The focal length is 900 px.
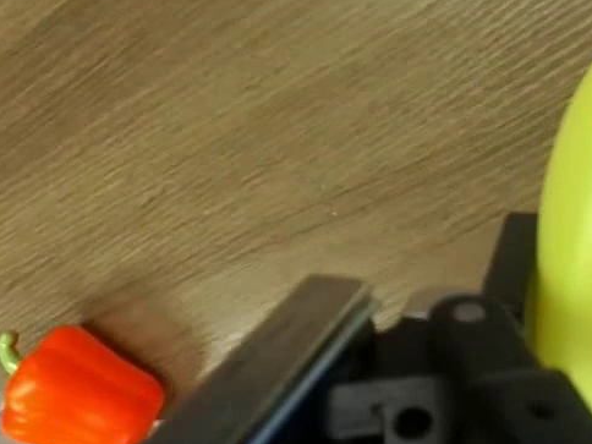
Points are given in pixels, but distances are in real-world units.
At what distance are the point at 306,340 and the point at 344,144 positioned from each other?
0.726 ft

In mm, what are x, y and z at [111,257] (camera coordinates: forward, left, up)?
(410, 78, -15)

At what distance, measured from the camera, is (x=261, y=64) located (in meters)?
0.34

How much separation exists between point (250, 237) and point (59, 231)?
9.6 cm

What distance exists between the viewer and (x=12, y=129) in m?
0.41

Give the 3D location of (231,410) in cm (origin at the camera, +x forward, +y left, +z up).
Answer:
(10.8, 0.7, -2.2)

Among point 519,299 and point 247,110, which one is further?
point 247,110

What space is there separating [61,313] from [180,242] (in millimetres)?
80

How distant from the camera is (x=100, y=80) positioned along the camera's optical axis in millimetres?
379

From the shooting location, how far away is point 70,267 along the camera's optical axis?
42.3 centimetres

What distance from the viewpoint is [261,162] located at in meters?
0.36

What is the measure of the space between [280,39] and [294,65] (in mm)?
11

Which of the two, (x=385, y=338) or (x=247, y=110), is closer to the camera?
(x=385, y=338)

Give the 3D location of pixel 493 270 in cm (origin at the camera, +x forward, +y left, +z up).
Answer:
(14.3, -3.2, -0.8)

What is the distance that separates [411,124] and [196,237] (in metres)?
0.11

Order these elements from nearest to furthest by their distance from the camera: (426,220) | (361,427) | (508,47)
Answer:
(361,427), (508,47), (426,220)

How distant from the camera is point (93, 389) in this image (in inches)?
15.53

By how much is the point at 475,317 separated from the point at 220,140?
248mm

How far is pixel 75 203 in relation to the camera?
16.08 inches

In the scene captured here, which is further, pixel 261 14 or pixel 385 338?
pixel 261 14

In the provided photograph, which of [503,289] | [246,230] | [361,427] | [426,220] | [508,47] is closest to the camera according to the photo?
[361,427]

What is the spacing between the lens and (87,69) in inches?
14.95

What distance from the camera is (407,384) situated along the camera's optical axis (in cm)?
11.8
